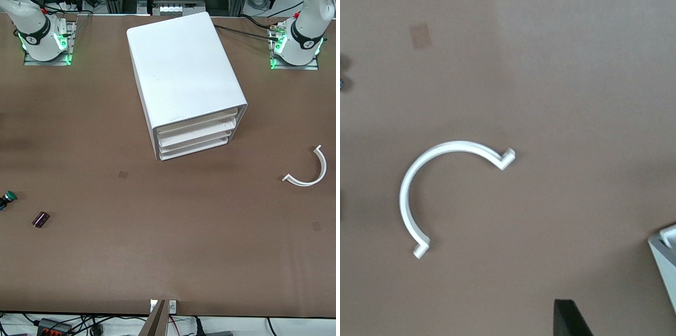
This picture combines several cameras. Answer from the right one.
Prompt: Estimate how far from the lens the white curved clip at (407, 189) is. I need it in inches. Answer in JSON.
Response: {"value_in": 20.5}

Prompt: how far apart point (462, 41) and the white curved clip at (407, 189)
I need it in inches. Answer in JSON.
Response: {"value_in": 8.2}

Prompt: Farther one, point (462, 41) or point (447, 292)? Answer in JSON.
Response: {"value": "point (447, 292)"}

Prompt: Tell me how far into the scene point (416, 256) sits, measured from the camera. I need it in inches. Answer in JSON.
Response: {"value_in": 21.9}

Prompt: Looking at this photo, what's the depth of point (391, 317), in inches? Answer in JSON.
Response: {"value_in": 22.7}

Prompt: Estimate how far point (391, 317) lies from point (447, 292) in the physical scene. I need it in inches. Answer in JSON.
Response: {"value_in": 3.7}

